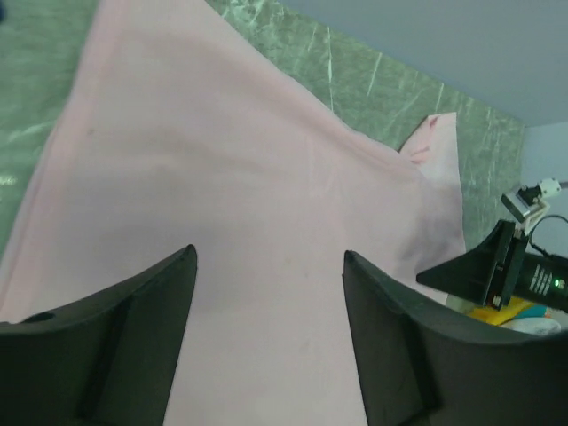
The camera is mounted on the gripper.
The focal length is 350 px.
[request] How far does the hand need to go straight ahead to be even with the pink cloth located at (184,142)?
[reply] Around 6.2 in
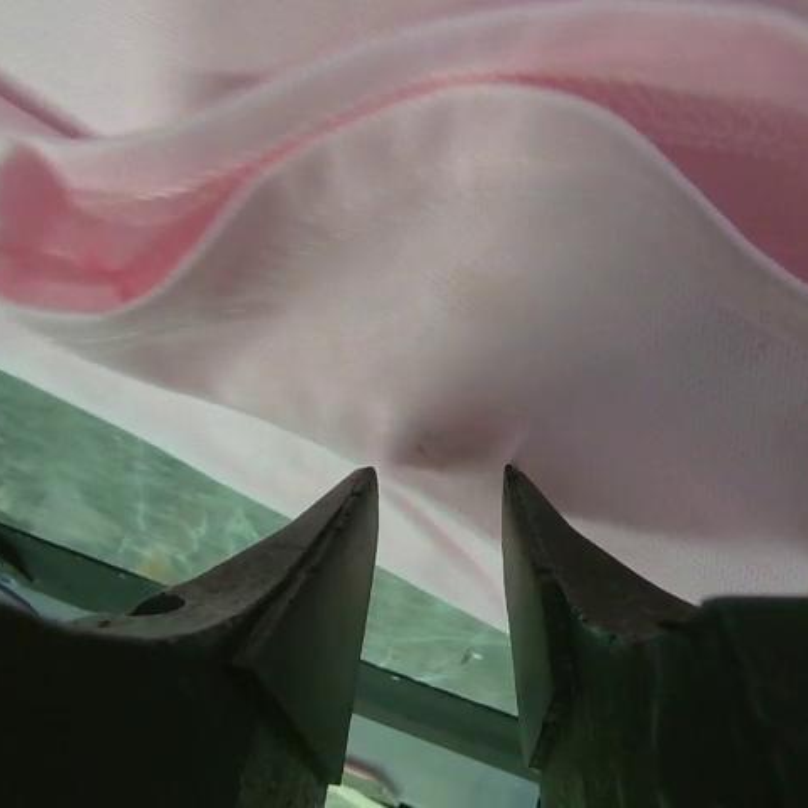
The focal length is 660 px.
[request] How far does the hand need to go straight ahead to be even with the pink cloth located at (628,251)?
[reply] Around 0.3 in
